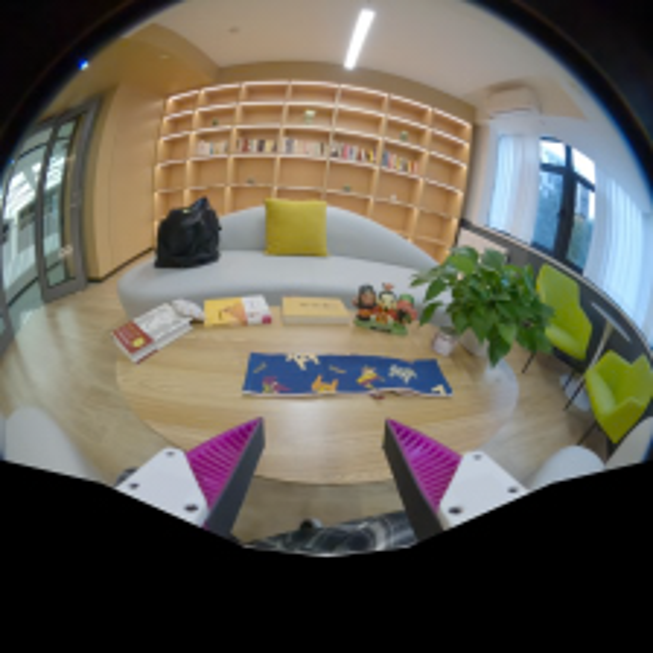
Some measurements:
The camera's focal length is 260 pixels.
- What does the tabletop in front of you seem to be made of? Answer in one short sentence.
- It seems to be made of light-coloured wood.
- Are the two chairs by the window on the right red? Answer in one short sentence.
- No, the chairs by the window are lime green.
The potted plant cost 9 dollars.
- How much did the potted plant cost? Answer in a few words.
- 9 dollars
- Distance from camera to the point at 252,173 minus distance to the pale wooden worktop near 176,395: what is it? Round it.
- 2.1 metres.
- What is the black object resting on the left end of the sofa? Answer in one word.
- Bag
